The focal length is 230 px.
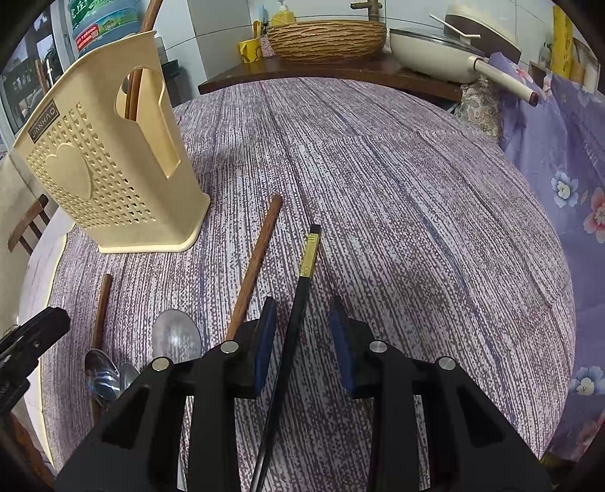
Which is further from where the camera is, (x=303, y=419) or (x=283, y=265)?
(x=283, y=265)

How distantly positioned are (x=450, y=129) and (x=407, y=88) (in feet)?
1.031

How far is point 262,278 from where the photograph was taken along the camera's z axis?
0.145 metres

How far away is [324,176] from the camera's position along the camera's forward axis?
0.642ft

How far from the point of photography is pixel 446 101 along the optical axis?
1.453 ft

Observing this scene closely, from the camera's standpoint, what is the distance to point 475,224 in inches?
6.00

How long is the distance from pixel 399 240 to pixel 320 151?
122 millimetres

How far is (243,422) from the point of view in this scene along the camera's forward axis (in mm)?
93

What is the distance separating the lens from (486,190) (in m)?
0.175

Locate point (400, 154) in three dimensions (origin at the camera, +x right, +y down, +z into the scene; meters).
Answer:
(0.100, -0.093, 0.212)

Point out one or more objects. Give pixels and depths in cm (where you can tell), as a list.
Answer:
- wooden counter [333, 72]: 47.0 cm
- white pan [435, 53]
- beige perforated utensil holder [106, 170]
- gold band [308, 254]
- larger spoon [176, 333]: 11.1 cm
- woven bowl [327, 38]

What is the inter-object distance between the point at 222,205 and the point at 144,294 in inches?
3.91

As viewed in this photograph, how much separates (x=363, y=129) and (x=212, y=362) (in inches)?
10.69

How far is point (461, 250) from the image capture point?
5.49 inches

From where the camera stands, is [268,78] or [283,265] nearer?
[283,265]

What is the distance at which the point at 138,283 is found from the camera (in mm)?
149

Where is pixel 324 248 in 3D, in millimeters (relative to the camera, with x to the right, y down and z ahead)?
(14, 3, 152)

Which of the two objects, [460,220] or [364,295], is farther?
[460,220]
